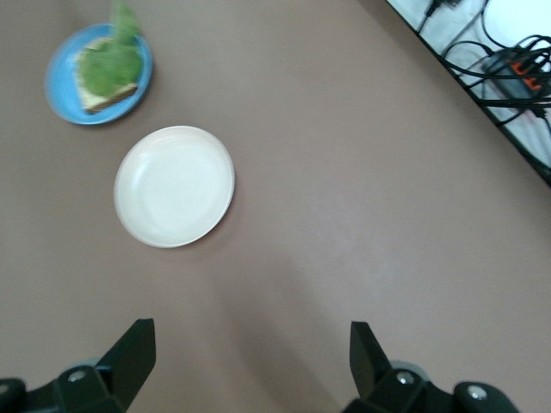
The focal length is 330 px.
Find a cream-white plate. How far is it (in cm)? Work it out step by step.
Position in the image: (175, 182)
Endpoints: (174, 126), (174, 246)
Apparent size = 246 - 126 = 120 px
Actual size: about 19.8 cm
Distance from the camera = focal length * actual size / apparent size = 330 * 19.8 / 120 = 54.5 cm
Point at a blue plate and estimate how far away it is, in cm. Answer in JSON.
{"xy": [60, 83], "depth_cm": 61.1}
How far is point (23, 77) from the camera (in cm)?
65.1
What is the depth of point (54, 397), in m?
0.097
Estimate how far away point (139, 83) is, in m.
0.585
